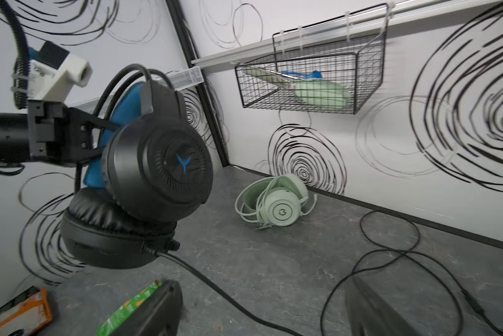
> Is `depth(the mint-green headphones at pixel (276, 197)) - depth(the black headphones at pixel (119, 220))` positive or negative?
Positive
> With one ping from a sonar on the camera, would it pick up the echo off the mint-green headphones at pixel (276, 197) after the one off the black headphones at pixel (119, 220)?
Yes
> A guess about which side of the mint-green headphones at pixel (276, 197) the black headphones at pixel (119, 220) is on turned out incorrect. Which side was guessed, right or left?
Right
> Counting the mint-green headphones at pixel (276, 197) and the black headphones at pixel (119, 220), how many lie further right in the image than the black headphones at pixel (119, 220): none or one?
One
